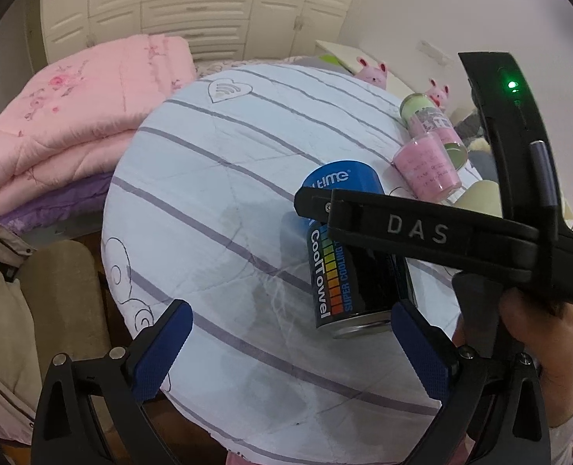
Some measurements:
- closer to viewer point x=200, y=193 vs point x=215, y=430: point x=215, y=430
- closer to viewer point x=284, y=171 vs point x=139, y=92: point x=284, y=171
- closer to viewer point x=254, y=76 vs point x=358, y=65: point x=254, y=76
- distance camera to point x=398, y=84: 1104 mm
- point x=284, y=171 to point x=139, y=92 dist: 646 mm
